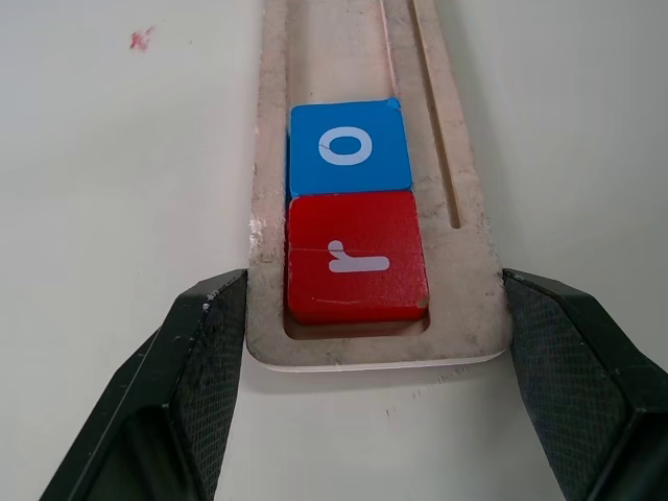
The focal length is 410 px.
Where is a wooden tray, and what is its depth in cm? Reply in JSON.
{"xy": [330, 51], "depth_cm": 13.2}
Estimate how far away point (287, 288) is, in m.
0.096
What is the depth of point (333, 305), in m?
0.090
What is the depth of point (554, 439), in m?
0.077
